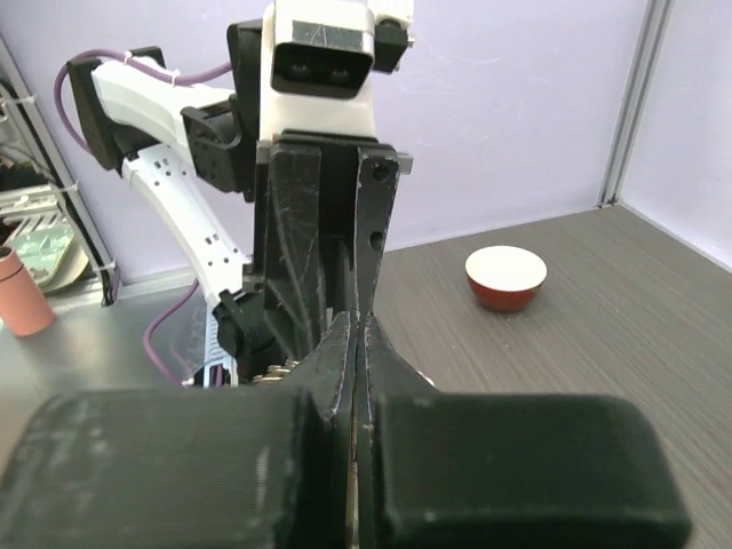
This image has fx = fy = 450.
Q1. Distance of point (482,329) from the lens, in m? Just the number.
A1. 0.644

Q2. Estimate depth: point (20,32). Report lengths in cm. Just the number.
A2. 56.8

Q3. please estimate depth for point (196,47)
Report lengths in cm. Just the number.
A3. 62.7

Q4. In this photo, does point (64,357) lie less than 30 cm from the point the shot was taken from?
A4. Nope.

